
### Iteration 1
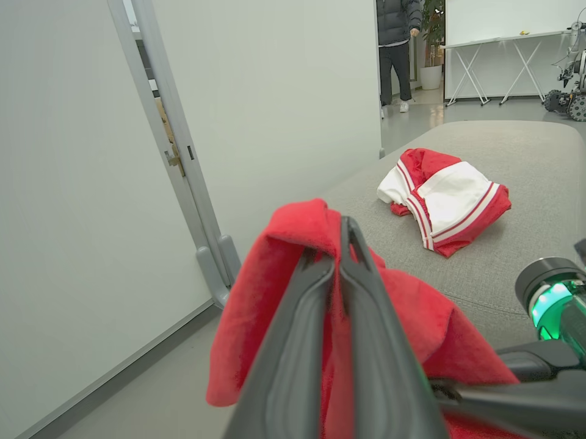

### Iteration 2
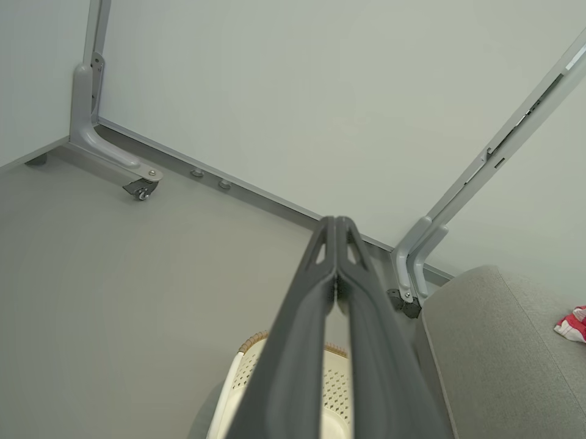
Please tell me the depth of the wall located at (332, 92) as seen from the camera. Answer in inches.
It's about 27.8 inches away.
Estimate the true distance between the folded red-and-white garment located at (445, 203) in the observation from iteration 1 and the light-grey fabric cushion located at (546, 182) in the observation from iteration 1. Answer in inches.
It comes to 12.3 inches.
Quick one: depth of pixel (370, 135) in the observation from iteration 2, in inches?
Somewhere near 29.9 inches.
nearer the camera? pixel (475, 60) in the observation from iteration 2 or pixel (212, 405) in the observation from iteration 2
It looks like pixel (212, 405) in the observation from iteration 2 is nearer.
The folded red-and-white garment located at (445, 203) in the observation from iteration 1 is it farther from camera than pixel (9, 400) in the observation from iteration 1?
no
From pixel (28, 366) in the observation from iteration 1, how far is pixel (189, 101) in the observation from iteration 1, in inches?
roughly 25.2 inches
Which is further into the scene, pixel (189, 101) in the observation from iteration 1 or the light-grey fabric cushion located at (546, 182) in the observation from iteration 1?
Pixel (189, 101) in the observation from iteration 1 is farther.
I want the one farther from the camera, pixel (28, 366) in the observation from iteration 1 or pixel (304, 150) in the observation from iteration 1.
That's pixel (304, 150) in the observation from iteration 1.
